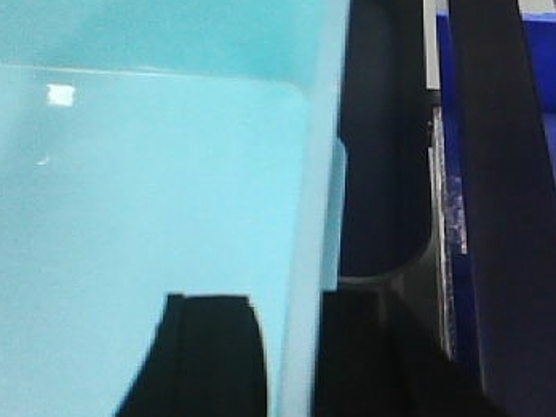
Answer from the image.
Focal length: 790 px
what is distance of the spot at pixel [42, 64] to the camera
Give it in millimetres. about 226 mm
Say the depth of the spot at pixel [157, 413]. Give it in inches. about 3.5 in
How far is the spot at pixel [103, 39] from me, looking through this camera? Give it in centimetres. about 22.5 cm
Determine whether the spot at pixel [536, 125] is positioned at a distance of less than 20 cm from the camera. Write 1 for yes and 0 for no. 0
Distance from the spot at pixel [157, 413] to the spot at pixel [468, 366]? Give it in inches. about 9.2 in
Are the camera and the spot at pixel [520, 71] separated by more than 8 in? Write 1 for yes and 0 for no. 1
